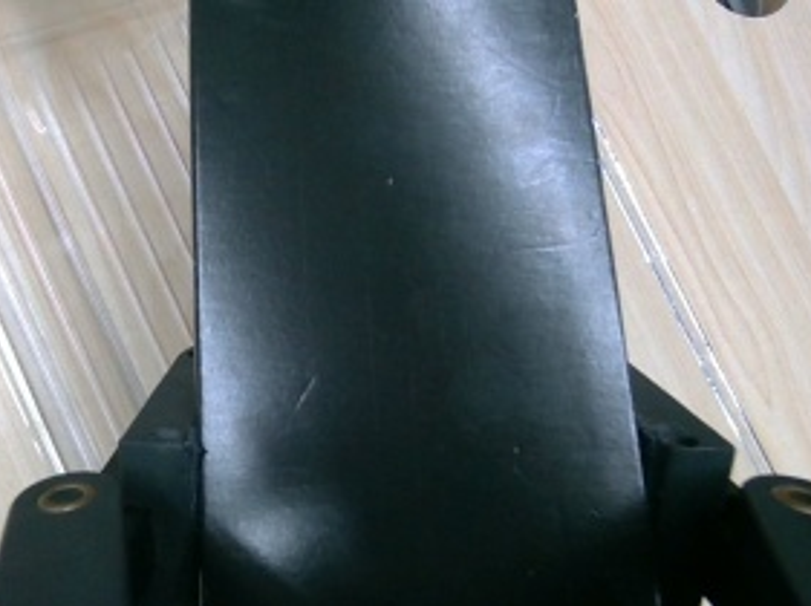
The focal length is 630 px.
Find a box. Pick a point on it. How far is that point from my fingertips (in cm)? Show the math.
Where the fingertips would meet: pixel (389, 382), depth ≈ 11.2 cm
Box: pixel (393, 217), depth ≈ 7.8 cm
Forward = object depth - fingertip depth = 7.8 - 11.2 = -3.4 cm
Right of the fingertips ≈ -0.2 cm
Down from the fingertips ≈ -2.2 cm
Distance = sqrt(forward^2 + right^2 + down^2) = sqrt((-3.4)^2 + (-0.2)^2 + (-2.2)^2) = 4.1 cm
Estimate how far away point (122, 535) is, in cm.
6.4
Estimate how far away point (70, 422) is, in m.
0.19
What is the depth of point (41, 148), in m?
0.20
